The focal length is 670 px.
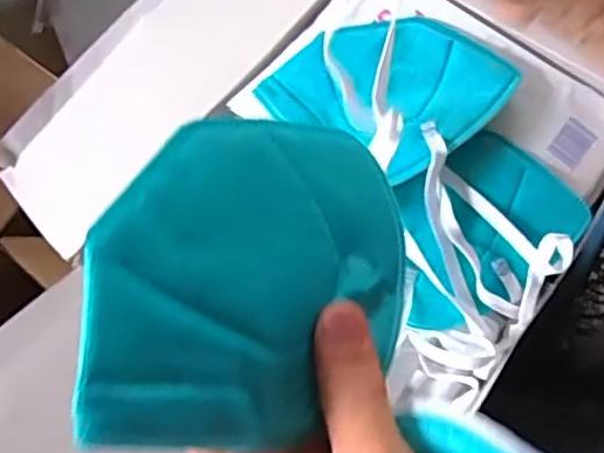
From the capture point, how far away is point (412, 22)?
0.379 metres

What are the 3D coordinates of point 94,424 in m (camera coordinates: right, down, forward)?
(-0.056, 0.053, 0.181)

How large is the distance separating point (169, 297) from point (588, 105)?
0.268 metres

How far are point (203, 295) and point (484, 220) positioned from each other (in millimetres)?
188

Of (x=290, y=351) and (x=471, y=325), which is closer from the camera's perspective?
(x=290, y=351)

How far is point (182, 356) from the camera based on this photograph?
0.196 metres

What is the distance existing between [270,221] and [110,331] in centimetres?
6.2

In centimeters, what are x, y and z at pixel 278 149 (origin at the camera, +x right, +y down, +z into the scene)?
(-0.8, -2.7, 23.6)

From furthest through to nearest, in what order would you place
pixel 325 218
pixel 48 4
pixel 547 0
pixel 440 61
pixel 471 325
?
pixel 48 4 > pixel 440 61 > pixel 471 325 > pixel 547 0 > pixel 325 218

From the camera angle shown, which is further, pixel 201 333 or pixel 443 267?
pixel 443 267

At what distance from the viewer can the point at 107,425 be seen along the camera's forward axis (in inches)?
7.16

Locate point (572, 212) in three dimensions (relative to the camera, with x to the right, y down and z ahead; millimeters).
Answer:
(142, -7, 344)

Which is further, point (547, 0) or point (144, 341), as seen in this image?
point (547, 0)

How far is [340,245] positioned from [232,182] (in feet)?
0.140

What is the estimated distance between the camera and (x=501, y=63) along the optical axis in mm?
360

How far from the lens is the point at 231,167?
224 millimetres

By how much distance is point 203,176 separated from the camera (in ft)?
0.713

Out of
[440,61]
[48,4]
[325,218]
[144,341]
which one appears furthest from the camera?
[48,4]

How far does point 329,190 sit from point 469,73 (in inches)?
6.41

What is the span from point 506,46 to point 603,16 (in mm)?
93

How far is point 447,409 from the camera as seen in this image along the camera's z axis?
0.640ft

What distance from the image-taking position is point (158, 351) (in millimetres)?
194

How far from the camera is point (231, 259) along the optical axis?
0.698ft
